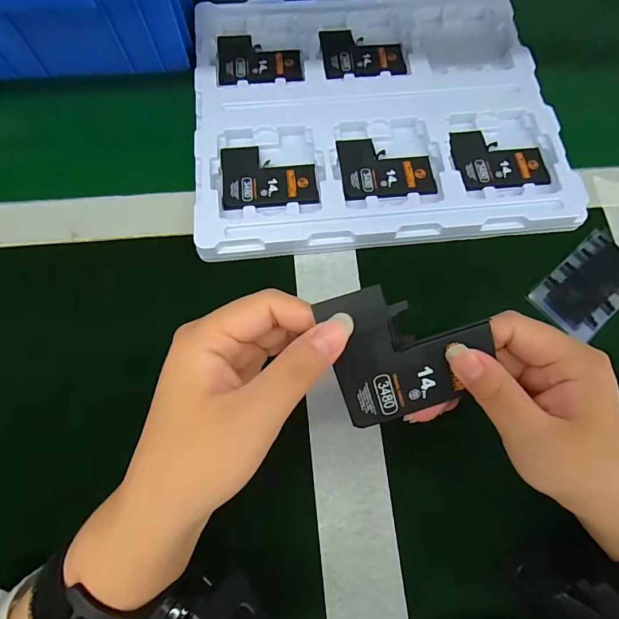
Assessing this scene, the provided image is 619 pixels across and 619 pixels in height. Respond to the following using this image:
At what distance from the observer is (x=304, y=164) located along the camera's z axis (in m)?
0.337

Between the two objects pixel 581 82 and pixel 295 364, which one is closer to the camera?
pixel 295 364

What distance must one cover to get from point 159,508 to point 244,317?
88mm

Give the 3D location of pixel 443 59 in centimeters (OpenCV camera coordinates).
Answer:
(13.4, -24.8, 37.8)

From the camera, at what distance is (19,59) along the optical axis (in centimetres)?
38.2

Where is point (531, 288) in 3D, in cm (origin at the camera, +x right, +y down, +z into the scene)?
(18.3, -1.7, 30.8)

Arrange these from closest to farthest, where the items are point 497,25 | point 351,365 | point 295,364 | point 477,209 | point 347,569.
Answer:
point 295,364 → point 351,365 → point 347,569 → point 477,209 → point 497,25

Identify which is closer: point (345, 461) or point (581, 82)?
point (345, 461)

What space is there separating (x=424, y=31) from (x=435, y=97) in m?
0.097

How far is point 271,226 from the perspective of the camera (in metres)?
0.309

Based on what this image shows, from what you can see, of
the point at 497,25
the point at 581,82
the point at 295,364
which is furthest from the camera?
the point at 581,82

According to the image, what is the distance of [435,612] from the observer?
0.239 m

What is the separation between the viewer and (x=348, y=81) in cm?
36.9

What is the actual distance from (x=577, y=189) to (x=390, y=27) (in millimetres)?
250

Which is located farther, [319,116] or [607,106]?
[607,106]

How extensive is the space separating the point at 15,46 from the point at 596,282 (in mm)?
560

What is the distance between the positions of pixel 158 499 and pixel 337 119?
32.4cm

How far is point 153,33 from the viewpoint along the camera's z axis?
0.360 meters

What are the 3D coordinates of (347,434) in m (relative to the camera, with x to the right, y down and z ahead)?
(0.027, 0.089, 0.273)

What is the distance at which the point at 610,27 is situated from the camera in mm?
1025

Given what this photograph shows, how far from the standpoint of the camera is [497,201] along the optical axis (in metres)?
0.313

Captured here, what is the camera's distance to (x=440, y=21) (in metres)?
0.400

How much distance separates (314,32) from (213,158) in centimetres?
18.5
